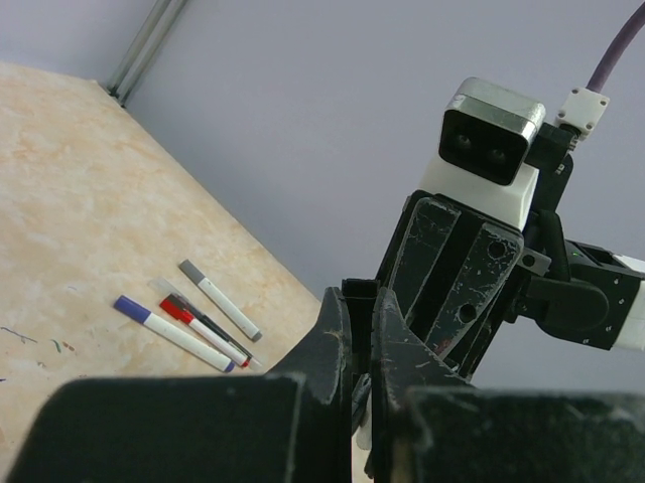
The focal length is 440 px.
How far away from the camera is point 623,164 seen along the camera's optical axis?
0.56 m

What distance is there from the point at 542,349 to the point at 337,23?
596 mm

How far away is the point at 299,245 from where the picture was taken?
743 mm

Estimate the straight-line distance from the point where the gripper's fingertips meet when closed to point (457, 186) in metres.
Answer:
0.10

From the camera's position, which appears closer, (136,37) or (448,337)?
(448,337)

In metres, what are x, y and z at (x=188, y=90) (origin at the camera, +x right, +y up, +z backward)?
(-0.225, 0.259, -0.765)

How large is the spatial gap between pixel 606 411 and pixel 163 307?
0.45 m

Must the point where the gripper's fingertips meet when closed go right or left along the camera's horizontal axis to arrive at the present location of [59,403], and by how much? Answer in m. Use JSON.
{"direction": "left", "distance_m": 0.034}

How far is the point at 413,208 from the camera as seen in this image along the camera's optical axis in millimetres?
218

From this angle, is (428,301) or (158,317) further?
(158,317)

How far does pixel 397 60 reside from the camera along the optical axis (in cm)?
64.2

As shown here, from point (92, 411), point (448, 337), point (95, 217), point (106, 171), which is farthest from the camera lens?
point (106, 171)

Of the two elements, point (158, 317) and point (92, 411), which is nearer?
point (92, 411)

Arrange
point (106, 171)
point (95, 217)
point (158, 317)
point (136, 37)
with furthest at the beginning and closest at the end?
point (136, 37) → point (106, 171) → point (95, 217) → point (158, 317)

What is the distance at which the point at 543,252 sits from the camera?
0.909 ft

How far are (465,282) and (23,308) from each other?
1.088 ft

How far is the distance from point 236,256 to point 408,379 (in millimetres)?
547

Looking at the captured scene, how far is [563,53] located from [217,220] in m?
0.54

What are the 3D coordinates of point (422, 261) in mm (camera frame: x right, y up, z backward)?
(49, -10, -209)

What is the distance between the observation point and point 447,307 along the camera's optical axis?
199 millimetres

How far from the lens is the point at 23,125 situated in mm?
523

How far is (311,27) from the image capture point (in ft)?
2.22

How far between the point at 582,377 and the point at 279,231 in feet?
1.76

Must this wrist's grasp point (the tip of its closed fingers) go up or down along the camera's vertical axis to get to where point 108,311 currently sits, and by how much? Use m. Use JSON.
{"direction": "down", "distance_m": 0.042}

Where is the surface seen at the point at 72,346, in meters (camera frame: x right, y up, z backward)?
(-0.192, -0.081, -0.352)

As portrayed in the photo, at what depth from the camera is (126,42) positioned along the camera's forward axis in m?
0.74

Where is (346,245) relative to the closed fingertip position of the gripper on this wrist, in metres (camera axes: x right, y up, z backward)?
(0.026, 0.014, -0.568)
